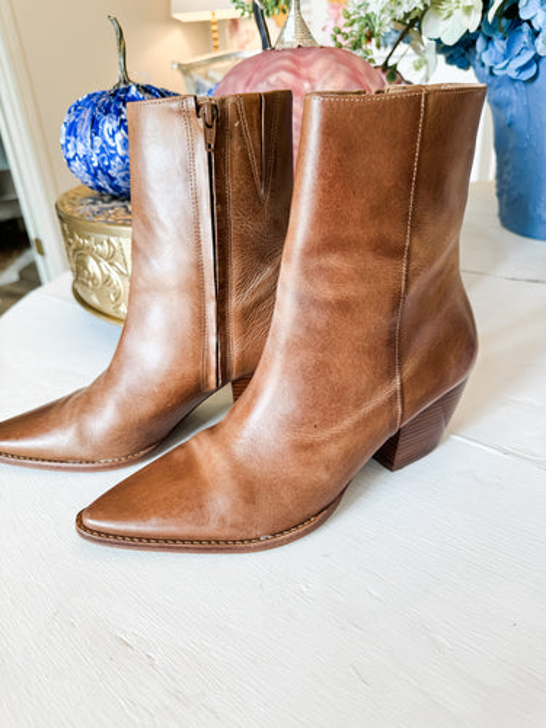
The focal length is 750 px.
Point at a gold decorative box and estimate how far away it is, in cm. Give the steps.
Position in the image: (98, 249)
Opposite edges: (86, 187), (111, 321)
Size in pixels = sqrt((111 - 86)^2 + (321 - 187)^2) = 136 px
Real size ≈ 10.8 cm
Distance from the camera = focal length * real size / size in pixels = 750 * 10.8 / 136 = 59.6 cm
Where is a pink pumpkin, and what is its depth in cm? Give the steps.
Position in the image: (302, 76)
Opposite edges: (219, 83), (380, 72)
Size in pixels = sqrt((380 - 219)^2 + (83 - 72)^2) = 161 px
Real size ≈ 13.0 cm
Distance from the camera = focal length * real size / size in pixels = 750 * 13.0 / 161 = 60.6 cm
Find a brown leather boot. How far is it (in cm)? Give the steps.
Position in the image: (335, 335)
Opposite edges: (217, 549), (471, 86)
Size in pixels = sqrt((471 - 217)^2 + (549 - 86)^2) = 528 px
Real size ≈ 27.9 cm
Distance from the camera = focal length * real size / size in pixels = 750 * 27.9 / 528 = 39.6 cm
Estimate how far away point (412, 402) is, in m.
0.42
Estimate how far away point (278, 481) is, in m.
0.40
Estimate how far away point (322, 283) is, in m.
0.39
